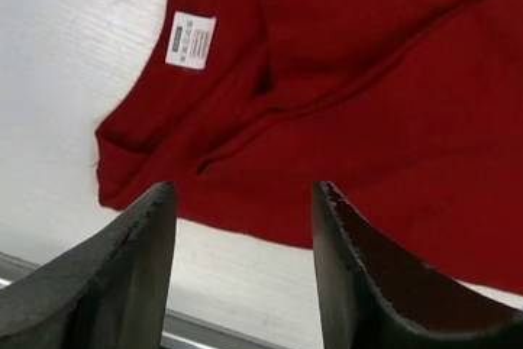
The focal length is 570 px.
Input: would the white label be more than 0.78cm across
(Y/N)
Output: Y
